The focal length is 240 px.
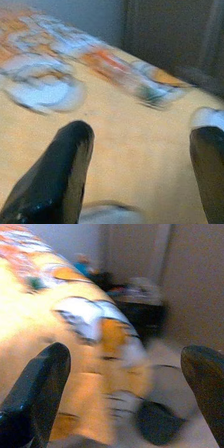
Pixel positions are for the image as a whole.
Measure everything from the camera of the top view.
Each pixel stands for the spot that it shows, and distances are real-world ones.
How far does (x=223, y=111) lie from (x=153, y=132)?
0.167 metres

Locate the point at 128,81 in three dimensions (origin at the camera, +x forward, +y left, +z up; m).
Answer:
(0.503, -0.034, 0.065)

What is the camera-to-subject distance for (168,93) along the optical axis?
475 millimetres

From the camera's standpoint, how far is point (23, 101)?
1.375 feet

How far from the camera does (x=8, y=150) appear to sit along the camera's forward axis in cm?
31.7

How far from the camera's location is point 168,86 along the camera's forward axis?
19.67 inches

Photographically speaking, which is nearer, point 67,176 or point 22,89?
point 67,176

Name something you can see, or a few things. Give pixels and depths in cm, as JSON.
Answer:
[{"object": "small wrapper", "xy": [126, 78], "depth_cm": 51.2}]

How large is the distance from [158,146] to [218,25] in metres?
0.966

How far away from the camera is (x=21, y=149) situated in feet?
1.053

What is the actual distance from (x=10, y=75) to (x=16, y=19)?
677 millimetres

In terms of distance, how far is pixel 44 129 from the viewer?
0.358m

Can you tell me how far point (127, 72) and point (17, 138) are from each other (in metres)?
0.284

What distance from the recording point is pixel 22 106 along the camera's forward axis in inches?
15.99

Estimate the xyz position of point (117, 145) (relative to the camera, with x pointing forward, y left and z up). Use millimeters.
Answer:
(348, -8, -48)

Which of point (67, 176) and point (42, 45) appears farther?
point (42, 45)

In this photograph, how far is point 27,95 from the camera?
43.8 cm

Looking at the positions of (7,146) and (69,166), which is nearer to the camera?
(69,166)
